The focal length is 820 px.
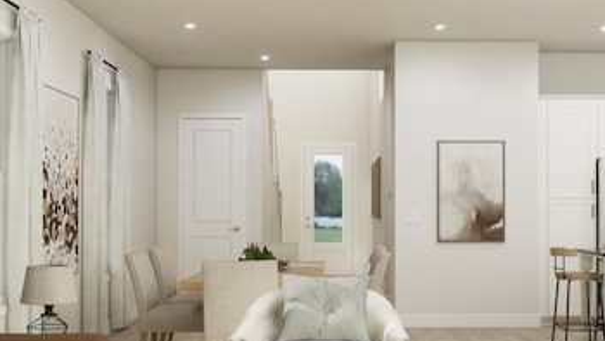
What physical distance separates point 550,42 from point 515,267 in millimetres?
2286

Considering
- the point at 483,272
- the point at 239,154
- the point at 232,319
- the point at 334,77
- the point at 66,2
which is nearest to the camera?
the point at 232,319

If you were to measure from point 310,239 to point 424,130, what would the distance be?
613cm

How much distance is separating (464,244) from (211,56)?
3.43 metres

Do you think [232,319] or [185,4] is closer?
[232,319]

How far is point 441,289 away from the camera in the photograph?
317 inches

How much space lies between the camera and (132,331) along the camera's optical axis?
26.3 feet

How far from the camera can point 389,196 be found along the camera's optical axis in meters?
8.87

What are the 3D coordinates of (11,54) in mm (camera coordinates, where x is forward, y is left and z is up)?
(5560, 1912, 760)

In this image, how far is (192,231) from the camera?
32.1ft

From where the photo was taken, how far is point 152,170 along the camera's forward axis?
31.9ft

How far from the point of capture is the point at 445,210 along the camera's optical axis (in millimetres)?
8065

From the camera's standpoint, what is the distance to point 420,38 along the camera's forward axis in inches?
317

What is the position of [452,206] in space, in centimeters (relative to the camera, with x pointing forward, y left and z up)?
(807, -149, -36)

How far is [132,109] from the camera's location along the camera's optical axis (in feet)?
28.9

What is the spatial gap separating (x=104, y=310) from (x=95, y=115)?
5.80 feet

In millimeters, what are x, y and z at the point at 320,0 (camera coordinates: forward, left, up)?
(6585, -149, 1351)

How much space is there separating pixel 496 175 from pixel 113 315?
12.9ft

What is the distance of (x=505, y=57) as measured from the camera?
8115mm

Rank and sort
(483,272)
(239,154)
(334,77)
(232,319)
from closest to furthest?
1. (232,319)
2. (483,272)
3. (239,154)
4. (334,77)

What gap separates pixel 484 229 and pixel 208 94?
3.76 meters

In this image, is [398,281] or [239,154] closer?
[398,281]

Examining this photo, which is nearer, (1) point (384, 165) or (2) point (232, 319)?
(2) point (232, 319)
